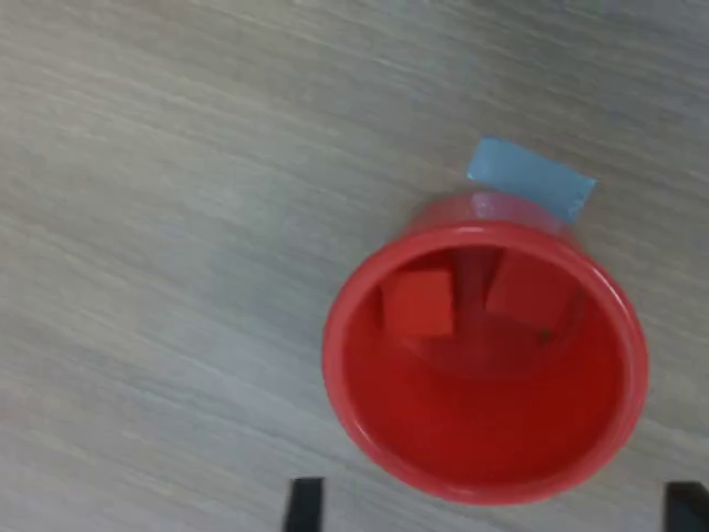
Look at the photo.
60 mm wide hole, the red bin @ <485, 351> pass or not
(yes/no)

No.

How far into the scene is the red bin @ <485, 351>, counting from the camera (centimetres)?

Approx. 27 cm.

